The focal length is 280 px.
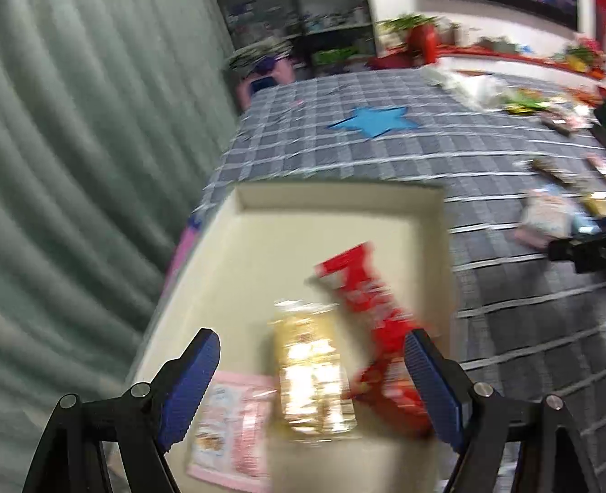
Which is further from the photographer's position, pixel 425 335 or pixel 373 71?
pixel 373 71

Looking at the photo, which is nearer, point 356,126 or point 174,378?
point 174,378

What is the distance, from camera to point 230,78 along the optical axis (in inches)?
51.71

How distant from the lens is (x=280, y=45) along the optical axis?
1.18m

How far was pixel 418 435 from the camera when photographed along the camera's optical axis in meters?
0.13

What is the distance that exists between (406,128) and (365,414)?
0.33 meters

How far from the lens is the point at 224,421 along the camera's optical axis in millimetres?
138

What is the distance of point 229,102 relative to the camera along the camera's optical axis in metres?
1.32

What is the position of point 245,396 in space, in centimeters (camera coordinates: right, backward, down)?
(-3.5, -14.8, 9.0)

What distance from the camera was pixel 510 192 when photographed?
226 millimetres

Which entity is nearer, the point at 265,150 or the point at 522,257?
the point at 522,257

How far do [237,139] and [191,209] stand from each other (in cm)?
46.9

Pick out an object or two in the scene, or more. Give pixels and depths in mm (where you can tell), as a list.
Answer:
- red packet [363, 293]: 177 mm
- yellow packet [309, 375]: 145 mm
- pink cranberry packet [232, 429]: 133 mm
- green curtain [67, 152]
- cream box [335, 195]: 251 mm

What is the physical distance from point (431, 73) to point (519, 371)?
1.736ft

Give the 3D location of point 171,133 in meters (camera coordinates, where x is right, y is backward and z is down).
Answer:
(-0.401, -0.738, -0.347)

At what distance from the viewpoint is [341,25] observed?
135.0 cm

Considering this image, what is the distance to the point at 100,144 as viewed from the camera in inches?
17.56

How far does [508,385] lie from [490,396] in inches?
4.57
